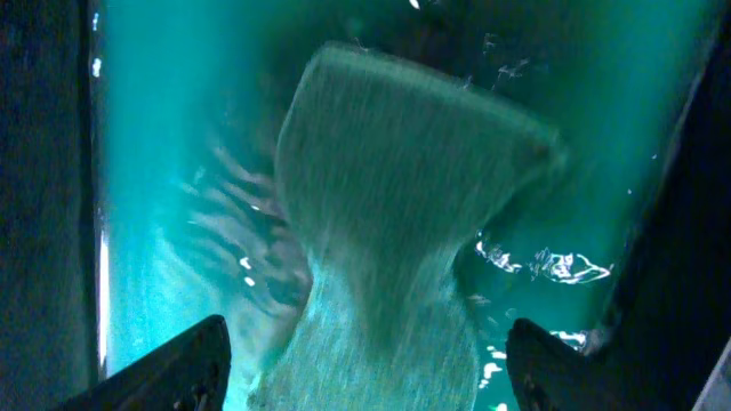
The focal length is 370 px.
- the green sponge separation from fingertips (inches): 2
